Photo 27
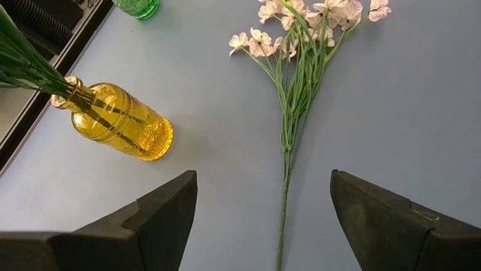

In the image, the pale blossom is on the right.
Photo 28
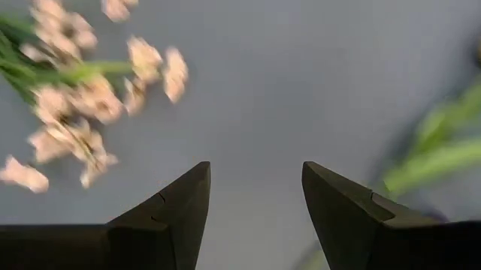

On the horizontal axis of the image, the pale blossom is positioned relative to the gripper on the left.
